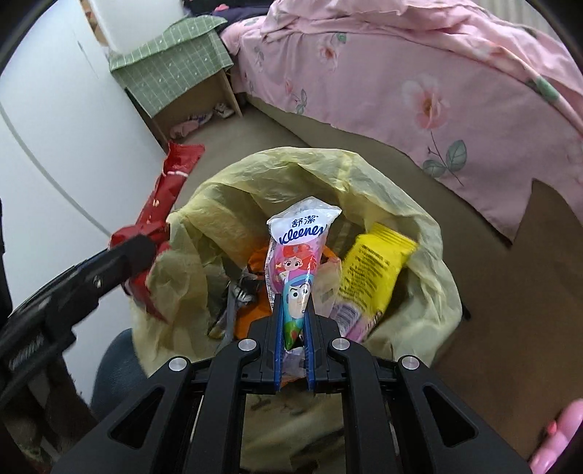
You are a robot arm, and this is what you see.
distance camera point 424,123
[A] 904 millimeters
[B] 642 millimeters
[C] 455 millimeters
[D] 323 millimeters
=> [D] 323 millimeters
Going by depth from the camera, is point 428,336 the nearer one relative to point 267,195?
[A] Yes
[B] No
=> [A] Yes
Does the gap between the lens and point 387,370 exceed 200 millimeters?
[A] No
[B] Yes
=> [A] No
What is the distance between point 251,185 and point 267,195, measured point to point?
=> 17 millimeters
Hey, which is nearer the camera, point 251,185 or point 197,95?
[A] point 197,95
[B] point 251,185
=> [B] point 251,185
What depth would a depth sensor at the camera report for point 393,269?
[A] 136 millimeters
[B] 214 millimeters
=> [A] 136 millimeters
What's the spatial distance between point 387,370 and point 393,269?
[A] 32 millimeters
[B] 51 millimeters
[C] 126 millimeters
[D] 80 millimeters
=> [D] 80 millimeters
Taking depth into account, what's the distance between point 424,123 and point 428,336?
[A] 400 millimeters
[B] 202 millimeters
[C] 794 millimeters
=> [A] 400 millimeters
